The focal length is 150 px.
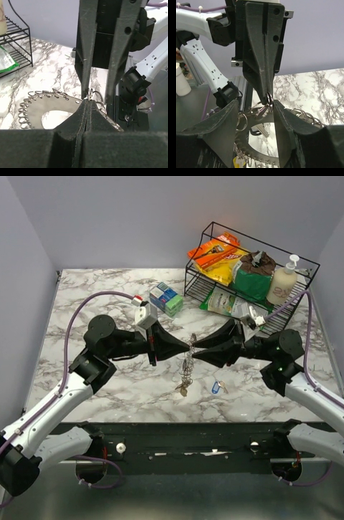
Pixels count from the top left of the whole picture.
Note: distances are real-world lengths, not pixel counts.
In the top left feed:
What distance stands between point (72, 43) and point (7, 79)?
36.4 cm

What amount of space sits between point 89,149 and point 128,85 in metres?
0.50

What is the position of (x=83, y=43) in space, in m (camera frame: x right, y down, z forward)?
(0.000, -0.043, 0.164)

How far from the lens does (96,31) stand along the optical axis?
0.19 metres

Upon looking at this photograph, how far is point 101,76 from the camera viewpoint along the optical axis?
0.67m

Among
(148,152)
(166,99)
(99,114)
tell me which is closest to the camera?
(148,152)

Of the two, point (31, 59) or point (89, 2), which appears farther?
point (31, 59)

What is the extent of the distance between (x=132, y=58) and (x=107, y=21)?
662 millimetres

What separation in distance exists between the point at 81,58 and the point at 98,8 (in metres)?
0.06

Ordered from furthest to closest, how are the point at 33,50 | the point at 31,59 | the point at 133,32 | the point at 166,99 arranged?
the point at 33,50
the point at 166,99
the point at 31,59
the point at 133,32

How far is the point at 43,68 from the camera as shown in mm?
637

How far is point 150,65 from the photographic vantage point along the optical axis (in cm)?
46.3

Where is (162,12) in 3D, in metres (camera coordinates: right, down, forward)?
(0.166, -0.154, 0.314)

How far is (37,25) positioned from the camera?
29.89 inches

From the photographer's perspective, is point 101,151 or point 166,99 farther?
point 166,99

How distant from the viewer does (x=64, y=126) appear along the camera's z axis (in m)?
0.08

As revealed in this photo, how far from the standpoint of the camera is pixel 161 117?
22.51 inches

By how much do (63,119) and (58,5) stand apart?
491 millimetres

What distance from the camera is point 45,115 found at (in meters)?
0.50

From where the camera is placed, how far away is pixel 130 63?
30.34 inches

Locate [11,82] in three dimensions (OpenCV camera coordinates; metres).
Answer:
(-0.255, -0.006, 0.560)

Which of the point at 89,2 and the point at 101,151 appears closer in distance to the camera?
the point at 101,151

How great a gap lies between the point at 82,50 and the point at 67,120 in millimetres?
93
